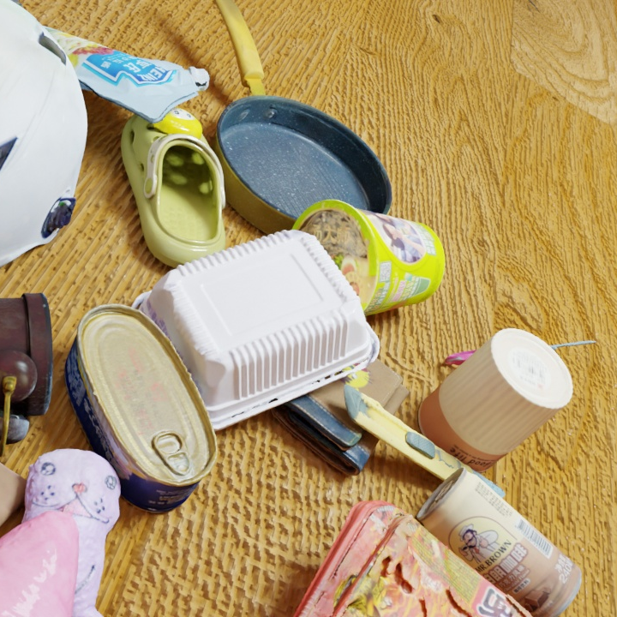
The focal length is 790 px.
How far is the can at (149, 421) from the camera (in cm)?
55.1
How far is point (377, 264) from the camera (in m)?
0.667
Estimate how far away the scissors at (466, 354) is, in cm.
73.4
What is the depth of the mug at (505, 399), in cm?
67.2
